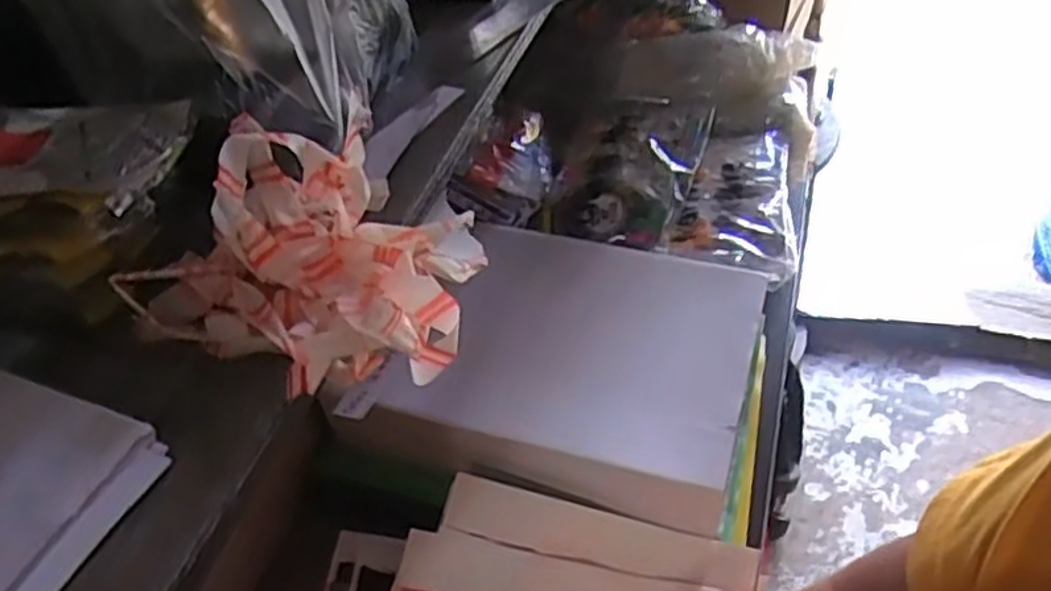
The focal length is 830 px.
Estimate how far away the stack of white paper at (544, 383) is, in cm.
63.3
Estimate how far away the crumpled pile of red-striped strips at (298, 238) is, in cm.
38.0
